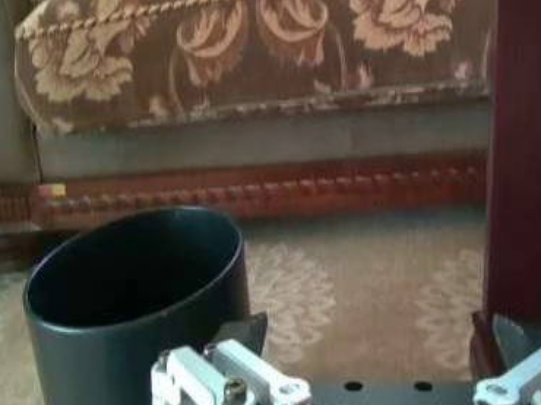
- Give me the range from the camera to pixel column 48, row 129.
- approximately 101.1cm
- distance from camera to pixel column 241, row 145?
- approximately 101.9cm
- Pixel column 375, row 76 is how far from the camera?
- approximately 86.0cm
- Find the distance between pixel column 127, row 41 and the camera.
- approximately 93.7cm
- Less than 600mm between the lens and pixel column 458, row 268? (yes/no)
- no
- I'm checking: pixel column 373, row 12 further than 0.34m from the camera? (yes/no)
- yes
